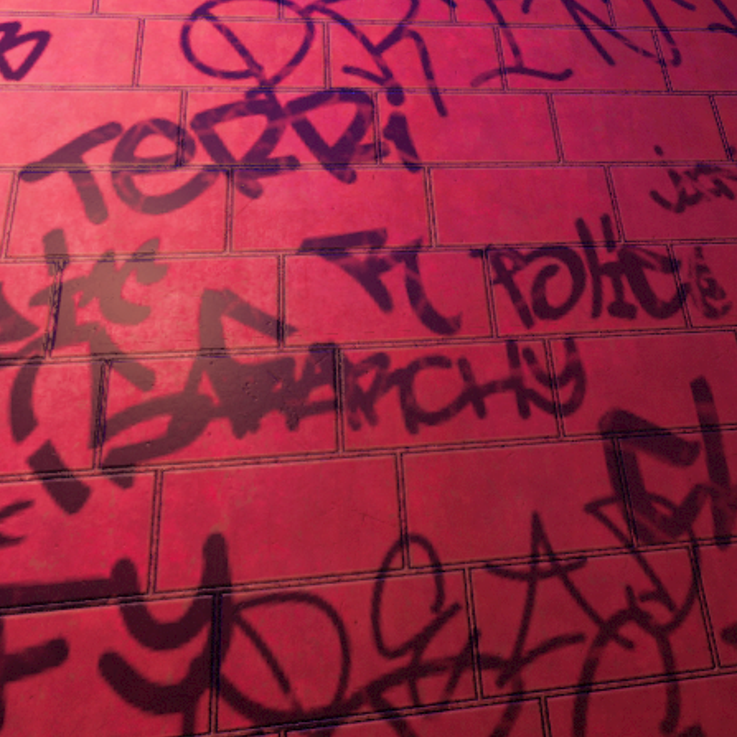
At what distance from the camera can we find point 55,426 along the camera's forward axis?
94.5 inches

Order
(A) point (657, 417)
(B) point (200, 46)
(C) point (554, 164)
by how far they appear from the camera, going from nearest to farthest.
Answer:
(A) point (657, 417) < (C) point (554, 164) < (B) point (200, 46)

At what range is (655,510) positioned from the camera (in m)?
2.21

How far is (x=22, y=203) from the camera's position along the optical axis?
2.74 metres

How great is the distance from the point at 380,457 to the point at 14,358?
164 centimetres

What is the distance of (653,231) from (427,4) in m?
1.92

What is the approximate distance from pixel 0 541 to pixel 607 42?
4.00 m

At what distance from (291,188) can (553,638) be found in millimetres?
2410

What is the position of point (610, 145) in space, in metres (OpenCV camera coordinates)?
(1.37, -1.25, 2.81)

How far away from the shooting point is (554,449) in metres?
2.30

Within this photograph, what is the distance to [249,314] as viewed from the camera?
2541 mm

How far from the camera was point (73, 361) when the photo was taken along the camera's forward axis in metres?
2.49

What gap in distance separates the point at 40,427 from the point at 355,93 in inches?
88.7

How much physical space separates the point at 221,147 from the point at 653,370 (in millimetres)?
2448

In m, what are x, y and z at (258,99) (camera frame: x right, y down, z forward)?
(-0.57, -1.44, 2.93)

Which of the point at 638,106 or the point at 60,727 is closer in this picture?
the point at 60,727

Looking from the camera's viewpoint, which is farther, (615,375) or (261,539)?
(615,375)

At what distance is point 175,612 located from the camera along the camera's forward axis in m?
2.16

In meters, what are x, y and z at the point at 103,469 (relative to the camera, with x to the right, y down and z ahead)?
(-1.08, 0.42, 2.34)

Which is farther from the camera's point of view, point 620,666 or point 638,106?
point 638,106

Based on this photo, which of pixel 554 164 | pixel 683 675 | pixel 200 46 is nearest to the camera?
pixel 683 675

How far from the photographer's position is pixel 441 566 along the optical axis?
2172 mm

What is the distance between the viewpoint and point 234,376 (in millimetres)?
2447
